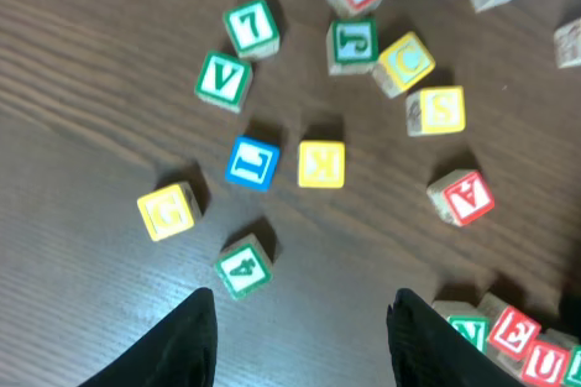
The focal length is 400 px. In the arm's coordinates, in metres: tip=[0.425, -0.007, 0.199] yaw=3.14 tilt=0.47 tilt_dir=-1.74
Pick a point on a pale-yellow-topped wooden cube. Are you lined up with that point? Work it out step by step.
Pale-yellow-topped wooden cube: pixel (168, 205)
Spot straight below the gripper: (274, 217)
Offset right in the picture: about -0.071 m
Offset up in the picture: about 0.011 m
Picture right, in the arm's axes = (cos(yaw), sin(yaw)) = (cos(3.14), sin(3.14)) = (-1.000, 0.002)
Picture up, in the arm's axes = (-sin(yaw), cos(yaw)) = (-0.002, -1.000)
Move = offset right * picture right + offset up * picture up = -0.071 * (-1.000, 0.002) + 0.011 * (-0.002, -1.000) = (0.071, -0.011) m
New position = tip + move = (0.425, -0.007) + (0.071, -0.011) = (0.496, -0.018) m
Distance to move = sqrt(0.071^2 + (-0.011)^2) = 0.072 m
Lined up (within 0.02 m)? 0.072 >= 0.02, so no
